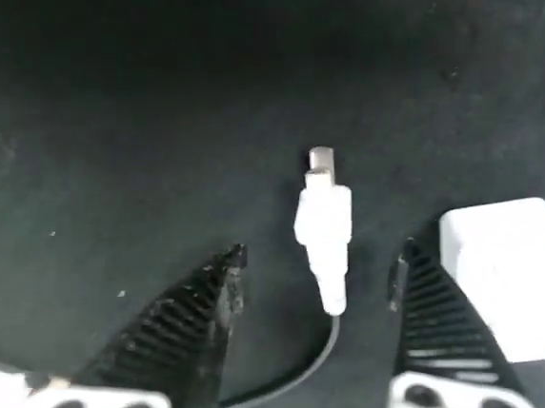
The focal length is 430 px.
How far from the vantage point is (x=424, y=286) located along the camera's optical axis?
104mm

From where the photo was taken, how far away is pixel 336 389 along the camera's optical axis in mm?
168

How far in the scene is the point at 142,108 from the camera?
0.387 ft

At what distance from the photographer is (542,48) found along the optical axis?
0.358 feet

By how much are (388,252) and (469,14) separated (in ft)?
0.234

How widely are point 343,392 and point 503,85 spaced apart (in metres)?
0.123

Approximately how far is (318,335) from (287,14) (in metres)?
0.107

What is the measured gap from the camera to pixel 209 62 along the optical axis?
0.112 m

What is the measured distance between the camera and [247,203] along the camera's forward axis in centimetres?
13.1

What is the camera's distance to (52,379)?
0.166 metres

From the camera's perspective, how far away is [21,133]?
12.2 centimetres

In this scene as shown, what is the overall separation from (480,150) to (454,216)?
2.0 centimetres

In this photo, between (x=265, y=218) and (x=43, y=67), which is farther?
(x=265, y=218)

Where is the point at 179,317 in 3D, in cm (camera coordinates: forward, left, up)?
(10.0, 2.1, -2.6)

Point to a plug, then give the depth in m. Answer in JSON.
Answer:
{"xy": [324, 215], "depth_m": 0.116}

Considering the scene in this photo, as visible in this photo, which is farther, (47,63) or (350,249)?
(350,249)

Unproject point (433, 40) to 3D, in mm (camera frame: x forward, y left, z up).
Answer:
(109, -41, 42)
